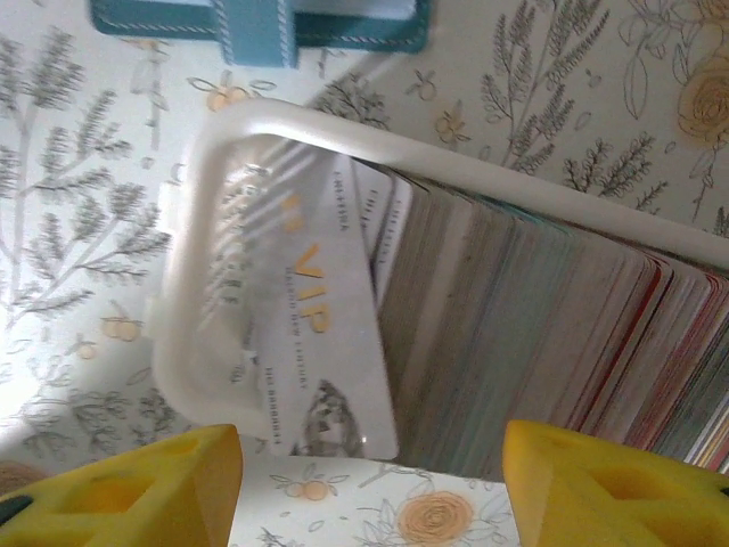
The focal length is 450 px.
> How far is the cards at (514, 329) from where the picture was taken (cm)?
12.2 cm.
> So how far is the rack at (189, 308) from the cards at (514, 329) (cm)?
9.5 cm.
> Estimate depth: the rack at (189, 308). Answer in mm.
134 mm.
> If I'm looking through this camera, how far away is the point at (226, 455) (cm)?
8.4 cm.
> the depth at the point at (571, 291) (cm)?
12.0 cm.
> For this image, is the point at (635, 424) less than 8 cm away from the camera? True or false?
False.
